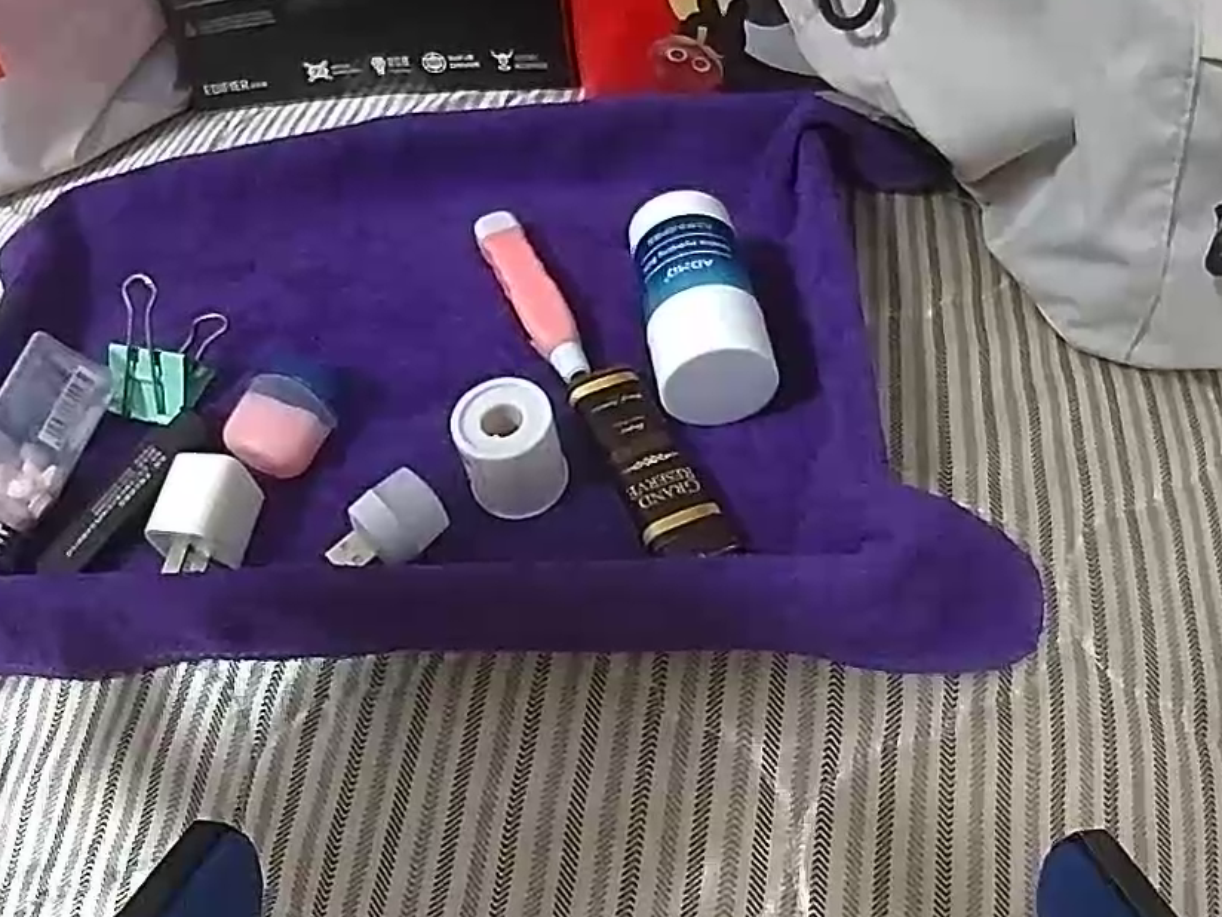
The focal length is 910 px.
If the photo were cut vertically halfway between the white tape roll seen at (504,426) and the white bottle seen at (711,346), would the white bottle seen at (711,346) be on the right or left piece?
Right
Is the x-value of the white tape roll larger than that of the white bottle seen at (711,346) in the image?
No
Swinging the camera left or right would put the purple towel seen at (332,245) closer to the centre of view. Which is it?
Left
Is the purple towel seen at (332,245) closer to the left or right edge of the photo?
Left
